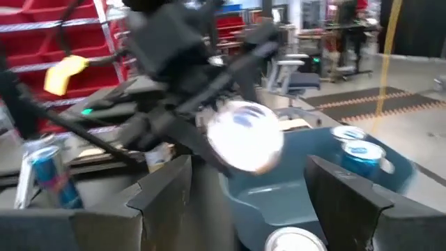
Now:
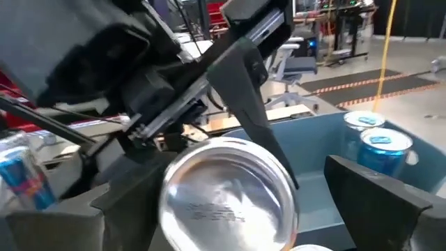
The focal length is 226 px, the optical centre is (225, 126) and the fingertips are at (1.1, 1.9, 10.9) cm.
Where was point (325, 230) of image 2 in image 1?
[306, 224]
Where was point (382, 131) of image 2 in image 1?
[362, 143]
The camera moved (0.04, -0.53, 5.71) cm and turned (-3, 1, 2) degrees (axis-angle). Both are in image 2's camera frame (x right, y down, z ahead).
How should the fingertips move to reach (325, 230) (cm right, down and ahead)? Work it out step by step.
In image 1: (306, 224)
Lens distortion: small
Corrected for the turn = (306, 224) rotated by (3, -1, -2) degrees = (303, 207)
Disparity in y = 207 - 230 = -23 px
Pixels from centre = 207 - 126 = 81 px
Depth = (focal length × move down - pixels from centre × move ahead) / disparity = (226 × (-0.53) - 81 × 5.71) / (-23) = (-119.78 - 462.51) / (-23) = -582.29 / (-23) = 25.3 cm
Right of the camera = (x - centre x) × depth / focal length = (325 - 225) × 25.3 / 226 = 11.2 cm
Down from the camera = (y - centre y) × depth / focal length = (230 - 126) × 25.3 / 226 = 11.6 cm
Offset = (right, down, depth) - fingertips = (11.2, 11.6, 25.3) - (1.1, 1.9, 10.9) = (10.1, 9.7, 14.4) cm
Between the fingers? no
